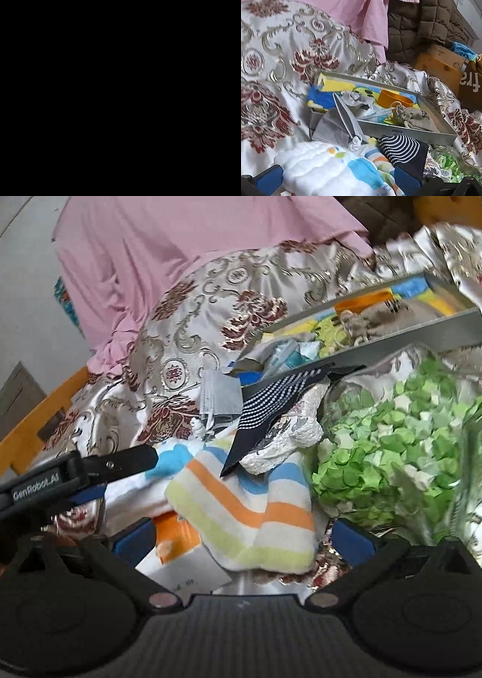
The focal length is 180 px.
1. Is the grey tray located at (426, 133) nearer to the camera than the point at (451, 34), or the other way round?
The grey tray located at (426, 133)
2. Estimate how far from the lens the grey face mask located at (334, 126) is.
About 0.260m
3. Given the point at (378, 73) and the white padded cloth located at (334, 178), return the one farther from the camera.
The point at (378, 73)
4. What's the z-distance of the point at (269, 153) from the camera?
About 0.201m
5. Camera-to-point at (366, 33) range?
About 0.786m
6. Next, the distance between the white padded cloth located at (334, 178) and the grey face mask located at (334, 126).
About 0.130m
